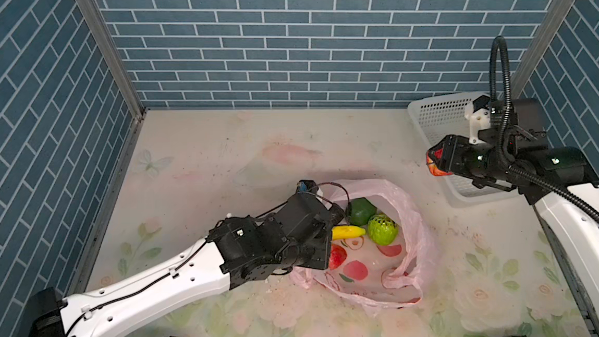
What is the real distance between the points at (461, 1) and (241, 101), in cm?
71.3
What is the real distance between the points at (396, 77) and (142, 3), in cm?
75.0
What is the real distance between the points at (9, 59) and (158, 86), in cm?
48.9
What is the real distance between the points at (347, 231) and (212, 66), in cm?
62.2
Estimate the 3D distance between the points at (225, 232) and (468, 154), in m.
0.430
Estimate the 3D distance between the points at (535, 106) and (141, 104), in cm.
112.8
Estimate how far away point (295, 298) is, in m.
0.862
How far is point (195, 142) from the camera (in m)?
1.161
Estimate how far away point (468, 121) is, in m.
0.694
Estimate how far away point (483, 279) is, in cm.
89.3
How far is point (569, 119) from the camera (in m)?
0.979
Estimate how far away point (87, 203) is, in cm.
100.2
